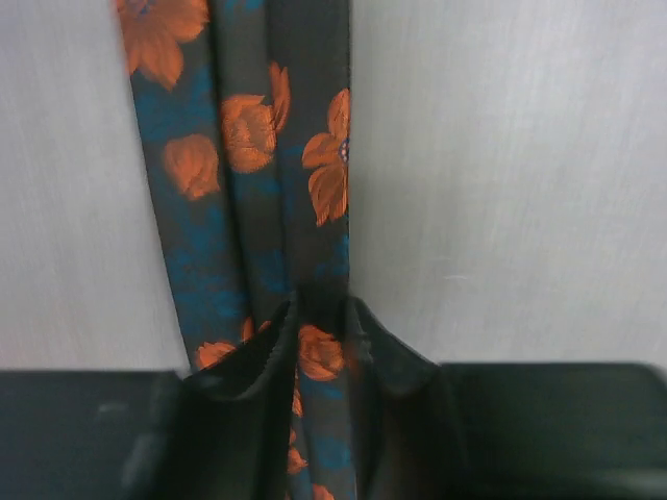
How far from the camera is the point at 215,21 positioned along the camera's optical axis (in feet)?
0.371

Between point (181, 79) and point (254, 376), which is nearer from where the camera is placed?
point (254, 376)

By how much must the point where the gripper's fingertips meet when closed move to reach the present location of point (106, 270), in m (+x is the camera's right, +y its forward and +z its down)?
(-0.089, 0.015, -0.011)

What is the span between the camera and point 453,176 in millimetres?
126

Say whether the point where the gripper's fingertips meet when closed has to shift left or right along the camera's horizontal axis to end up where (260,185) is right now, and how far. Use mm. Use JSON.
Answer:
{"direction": "left", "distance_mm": 20}

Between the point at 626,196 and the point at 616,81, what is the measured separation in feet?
0.108

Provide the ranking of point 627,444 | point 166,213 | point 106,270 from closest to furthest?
point 627,444 < point 166,213 < point 106,270

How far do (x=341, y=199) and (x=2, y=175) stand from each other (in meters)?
0.133

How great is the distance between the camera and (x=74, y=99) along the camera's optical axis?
5.44 inches

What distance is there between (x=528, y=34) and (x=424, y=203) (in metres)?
0.053

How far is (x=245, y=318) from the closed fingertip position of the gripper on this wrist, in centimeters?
3.0

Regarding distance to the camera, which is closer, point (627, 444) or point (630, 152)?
point (627, 444)

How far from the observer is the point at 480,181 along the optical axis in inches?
4.91

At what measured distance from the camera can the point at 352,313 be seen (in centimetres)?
12.5

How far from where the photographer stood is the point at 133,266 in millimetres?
161

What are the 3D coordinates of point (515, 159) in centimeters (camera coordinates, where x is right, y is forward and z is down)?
(5.4, 12.1, -2.7)

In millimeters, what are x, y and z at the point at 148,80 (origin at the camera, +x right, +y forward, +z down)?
(-56, 121, -51)

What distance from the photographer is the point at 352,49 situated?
0.117m

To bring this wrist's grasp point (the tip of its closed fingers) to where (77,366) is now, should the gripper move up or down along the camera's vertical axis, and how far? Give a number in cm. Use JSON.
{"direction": "down", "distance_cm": 3.5}

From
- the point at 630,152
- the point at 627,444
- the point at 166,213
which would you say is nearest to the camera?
the point at 627,444

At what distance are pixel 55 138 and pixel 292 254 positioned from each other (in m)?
0.096

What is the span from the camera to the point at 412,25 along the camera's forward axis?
0.112 meters

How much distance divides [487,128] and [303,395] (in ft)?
0.369

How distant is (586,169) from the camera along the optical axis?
0.388 ft

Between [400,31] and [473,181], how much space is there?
1.90 inches

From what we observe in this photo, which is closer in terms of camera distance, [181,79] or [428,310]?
[181,79]

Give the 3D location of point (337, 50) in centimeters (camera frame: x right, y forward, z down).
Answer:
(0.1, 11.1, -5.5)
